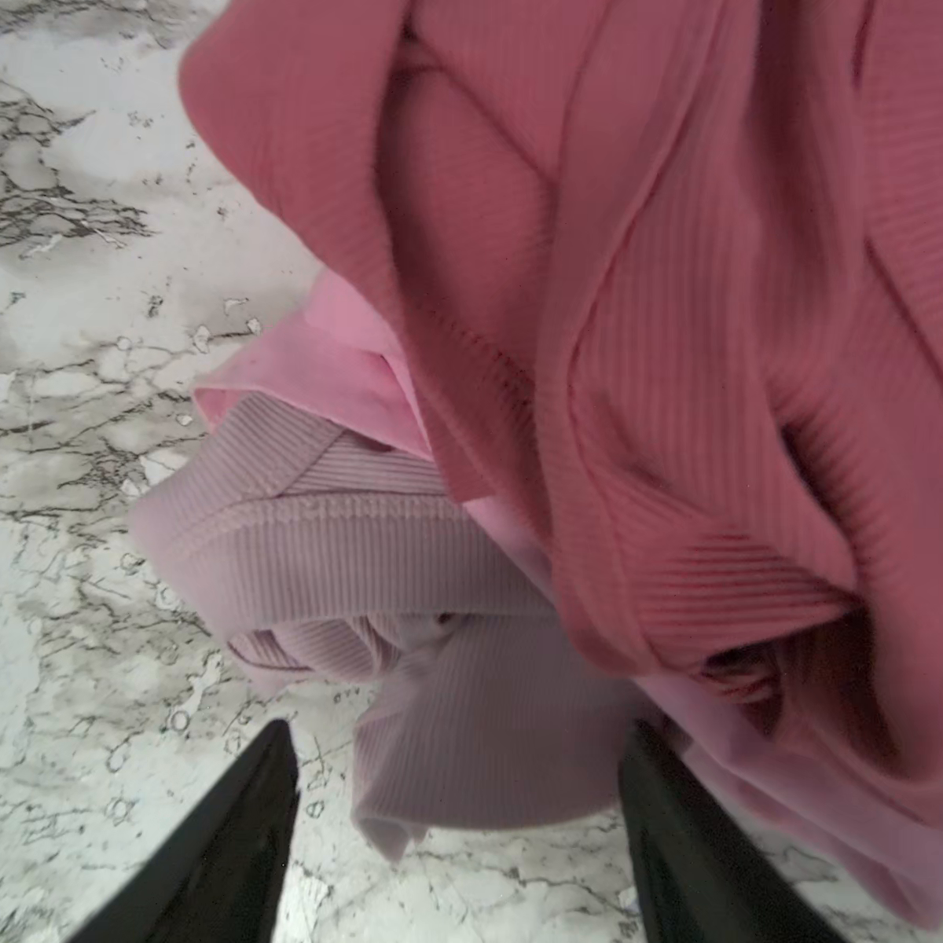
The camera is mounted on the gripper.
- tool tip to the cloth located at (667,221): 3.4 in
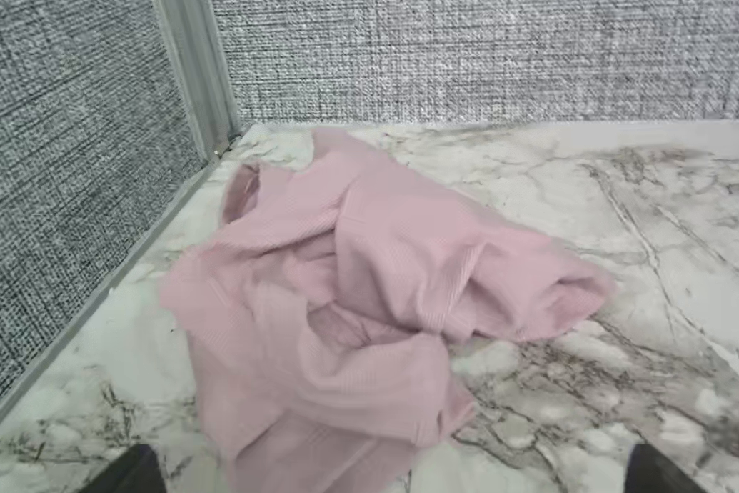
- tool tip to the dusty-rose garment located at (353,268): 5.8 in
